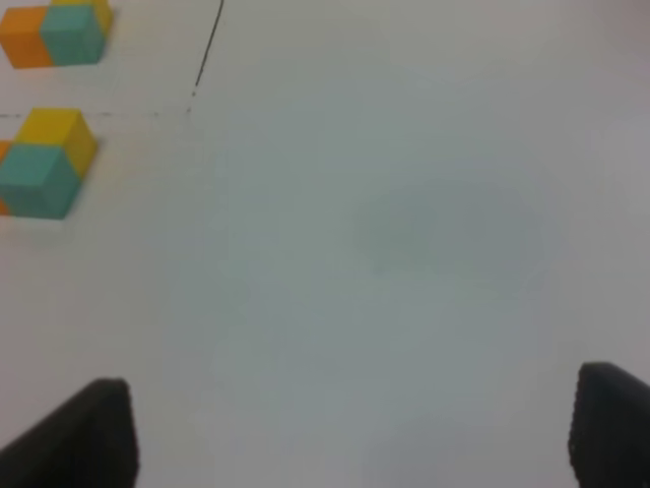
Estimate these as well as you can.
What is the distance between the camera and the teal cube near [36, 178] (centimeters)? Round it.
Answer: About 41 centimeters from the camera.
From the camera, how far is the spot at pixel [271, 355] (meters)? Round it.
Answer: Approximately 0.36 meters.
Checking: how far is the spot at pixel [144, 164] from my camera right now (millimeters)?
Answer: The camera is 463 millimeters from the spot at pixel [144, 164].
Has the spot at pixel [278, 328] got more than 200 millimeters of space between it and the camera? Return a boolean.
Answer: True
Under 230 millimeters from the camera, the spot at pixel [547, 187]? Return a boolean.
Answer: False
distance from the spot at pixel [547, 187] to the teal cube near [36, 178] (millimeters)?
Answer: It comes to 347 millimeters.
